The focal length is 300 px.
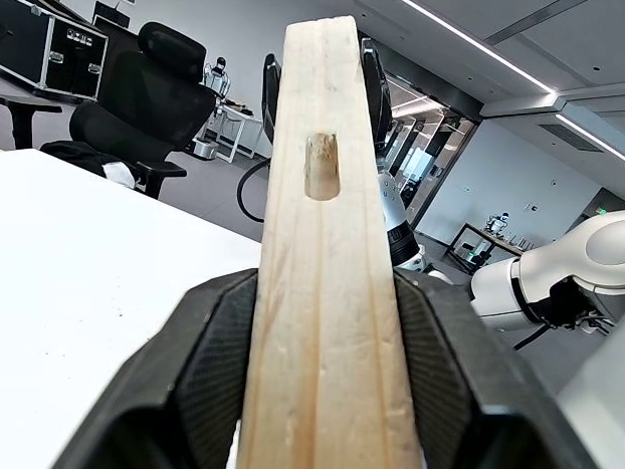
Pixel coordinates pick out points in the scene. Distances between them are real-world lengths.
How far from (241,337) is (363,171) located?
6.6 cm

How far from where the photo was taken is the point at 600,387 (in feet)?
0.805

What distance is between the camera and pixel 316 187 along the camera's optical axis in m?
0.107

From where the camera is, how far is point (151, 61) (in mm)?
1449

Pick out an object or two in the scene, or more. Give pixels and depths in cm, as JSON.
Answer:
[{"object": "board", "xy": [322, 295], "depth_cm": 8.2}]

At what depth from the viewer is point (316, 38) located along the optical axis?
149 mm

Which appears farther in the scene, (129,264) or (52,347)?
(129,264)

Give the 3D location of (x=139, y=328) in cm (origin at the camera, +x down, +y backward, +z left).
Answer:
(10.6, -34.0, 19.3)

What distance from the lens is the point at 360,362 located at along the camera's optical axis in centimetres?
7.2

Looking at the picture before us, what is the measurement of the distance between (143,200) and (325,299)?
25.36 inches

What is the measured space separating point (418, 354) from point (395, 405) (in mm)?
13

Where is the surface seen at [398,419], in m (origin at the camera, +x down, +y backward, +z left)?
(0.042, -0.066, -0.019)

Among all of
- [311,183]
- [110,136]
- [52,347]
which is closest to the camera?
[311,183]

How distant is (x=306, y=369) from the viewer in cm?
7.2

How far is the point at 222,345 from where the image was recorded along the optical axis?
0.065 meters

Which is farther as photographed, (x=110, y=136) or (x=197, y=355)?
(x=110, y=136)

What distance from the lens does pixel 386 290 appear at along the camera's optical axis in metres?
0.081

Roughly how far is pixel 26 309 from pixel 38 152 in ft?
1.510
